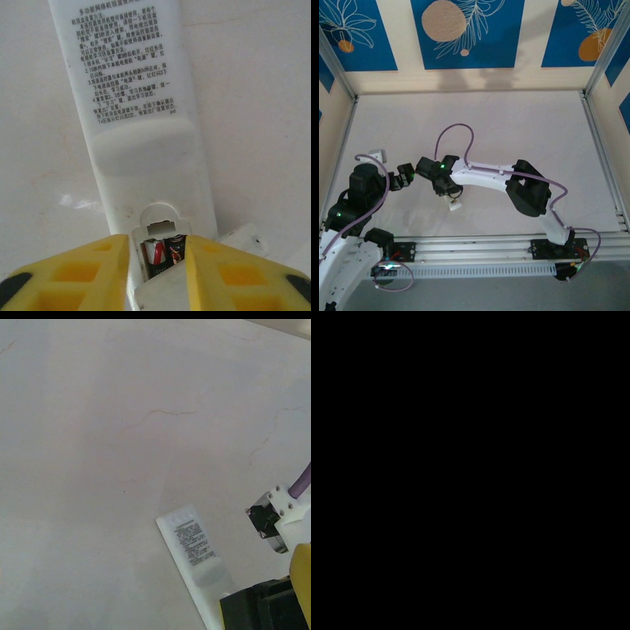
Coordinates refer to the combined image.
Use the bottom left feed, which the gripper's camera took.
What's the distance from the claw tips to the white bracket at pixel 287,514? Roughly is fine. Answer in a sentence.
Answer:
Measured at the fingertips, my distance to the white bracket at pixel 287,514 is 15cm.
